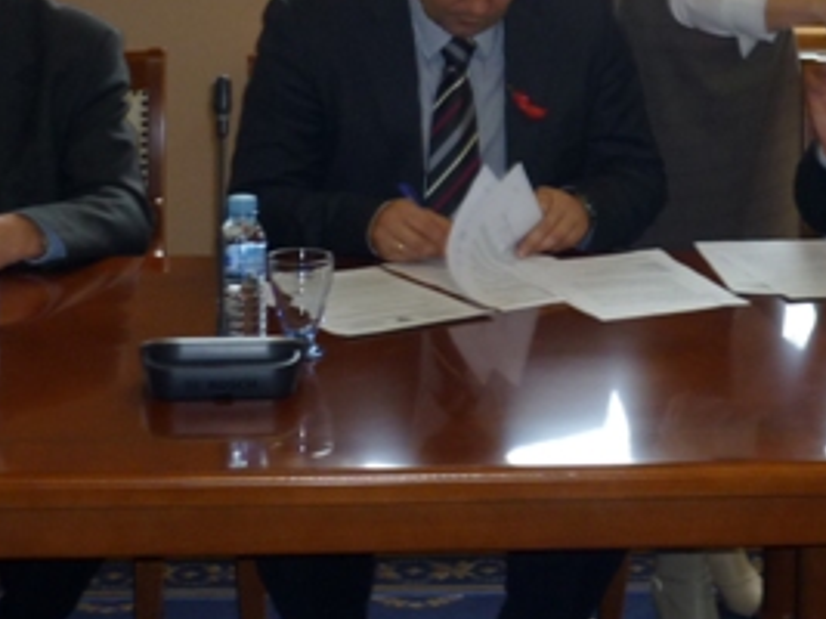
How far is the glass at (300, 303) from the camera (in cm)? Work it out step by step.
Edge pixels: (311, 248), (311, 359)
Actual size ≈ 13.2 cm
Size in the image = 359 − 248 = 111 px
Focal length ≈ 2970 px
Depth = focal length × actual size ÷ size in the image = 2970 × 13.2 ÷ 111 = 353.2 cm
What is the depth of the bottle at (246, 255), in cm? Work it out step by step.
Edge pixels: (244, 192), (242, 336)
Actual size ≈ 17.3 cm
Size in the image = √((244 − 242)² + (336 − 192)²) = 144 px
Depth = focal length × actual size ÷ size in the image = 2970 × 17.3 ÷ 144 = 356.8 cm
